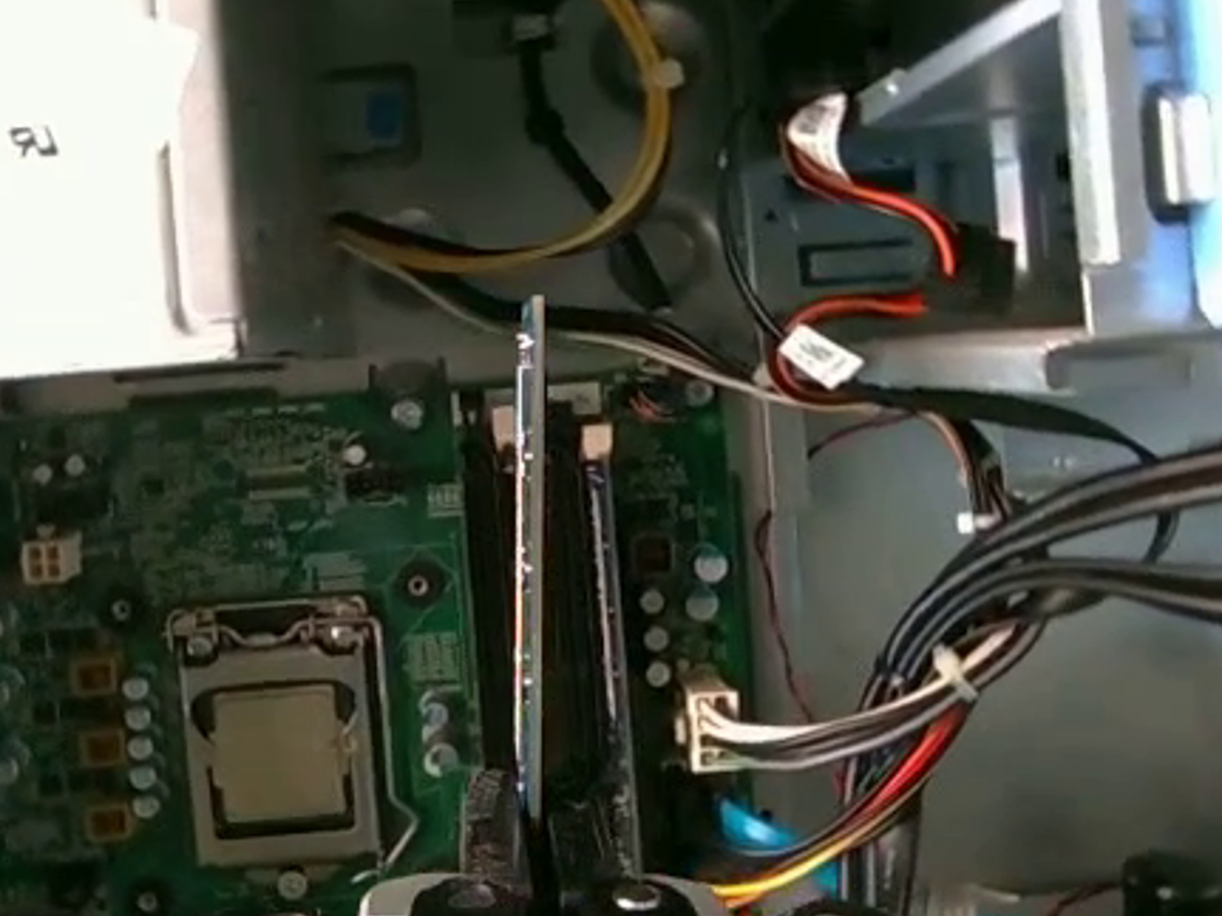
Q1. To grab the green motherboard at (143, 653), should the gripper move toward the right or left side of the image?
A1. left

Q2. To find the green motherboard at (143, 653) in a copy of this photo rotated 180 degrees, should you look on the right or left?
A2. right

